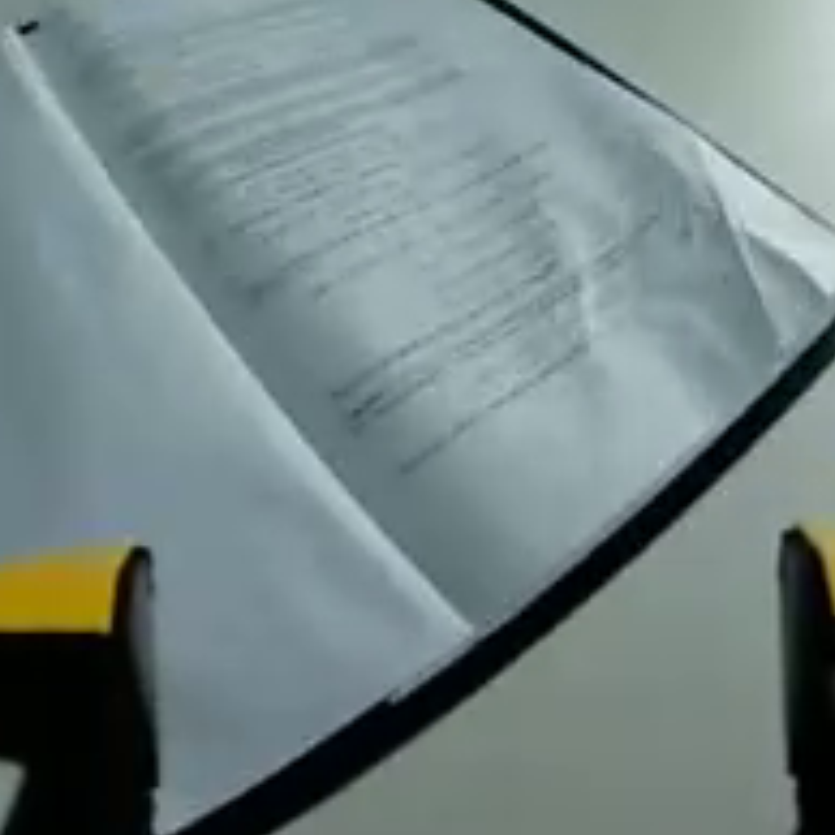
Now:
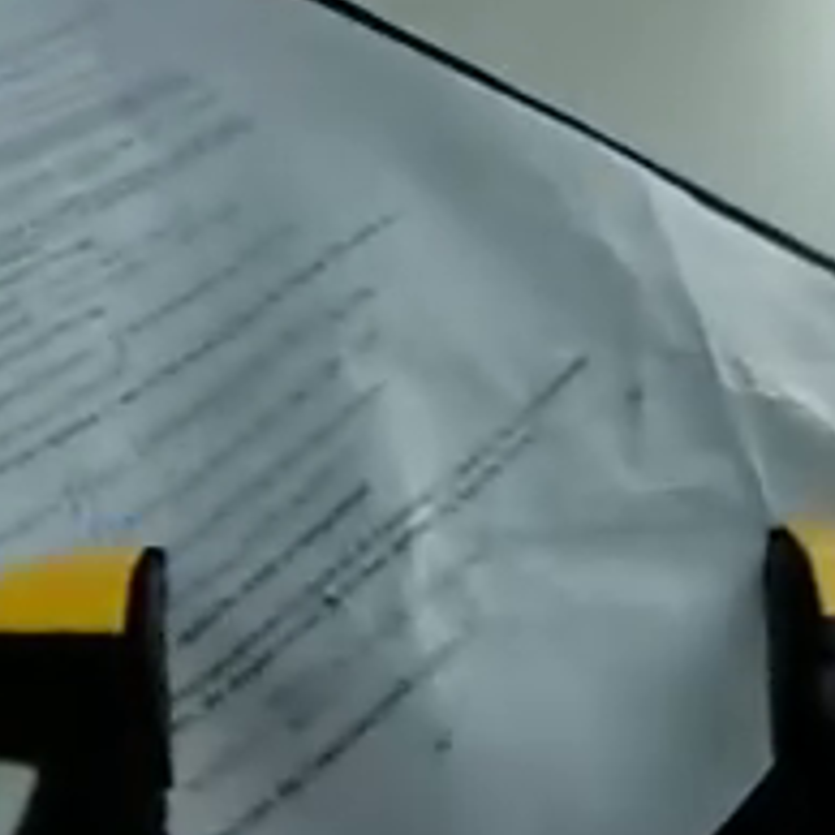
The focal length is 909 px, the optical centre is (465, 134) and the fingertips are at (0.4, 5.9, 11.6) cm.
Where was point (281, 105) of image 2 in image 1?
[483, 67]
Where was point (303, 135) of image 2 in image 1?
[500, 87]
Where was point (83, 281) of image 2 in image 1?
[380, 148]
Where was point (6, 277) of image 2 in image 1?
[333, 140]
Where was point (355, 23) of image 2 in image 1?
[517, 22]
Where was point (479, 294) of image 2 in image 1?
[607, 183]
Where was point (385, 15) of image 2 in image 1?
[532, 15]
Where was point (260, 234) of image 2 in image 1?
[481, 136]
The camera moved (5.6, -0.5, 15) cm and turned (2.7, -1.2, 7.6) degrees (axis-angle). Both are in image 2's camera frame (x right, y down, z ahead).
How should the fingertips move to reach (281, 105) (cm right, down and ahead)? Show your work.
Match in image 1: (483, 67)
Lens distortion: small
Without the rotation = (483, 67) rotated by (-2.7, 1.2, -7.6) degrees = (496, 107)
Disparity in x = 496 - 281 = 215 px
Pixels from centre = 496 - 465 = 31 px
Depth = (focal length × move right - pixels from centre × move ahead) / disparity = (909 × 5.6 - 31 × 15) / 215 = (5090.4 - 465) / 215 = 4625.4 / 215 = 21.5 cm
Right of the camera = (x - centre x) × depth / focal length = (281 - 465) × 21.5 / 909 = -4.4 cm
Down from the camera = (y - centre y) × depth / focal length = (105 - 134) × 21.5 / 909 = -0.7 cm
From the fingertips = (right, down, depth) - fingertips = (-4.4, -0.7, 21.5) - (0.4, 5.9, 11.6) = (-4.8, -6.6, 9.9) cm
Between the fingers? no
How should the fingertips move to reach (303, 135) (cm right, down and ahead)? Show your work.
Match in image 1: (500, 87)
Lens distortion: small
Without the rotation = (500, 87) rotated by (-2.7, 1.2, -7.6) degrees = (515, 124)
Disparity in x = 515 - 303 = 212 px
Pixels from centre = 515 - 465 = 50 px
Depth = (focal length × move right - pixels from centre × move ahead) / disparity = (909 × 5.6 - 50 × 15) / 212 = (5090.4 - 750) / 212 = 4340.4 / 212 = 20.5 cm
Right of the camera = (x - centre x) × depth / focal length = (303 - 465) × 20.5 / 909 = -3.7 cm
Down from the camera = (y - centre y) × depth / focal length = (135 - 134) × 20.5 / 909 = 0.0 cm
From the fingertips = (right, down, depth) - fingertips = (-3.7, 0.0, 20.5) - (0.4, 5.9, 11.6) = (-4.1, -5.9, 8.9) cm
Between the fingers? no
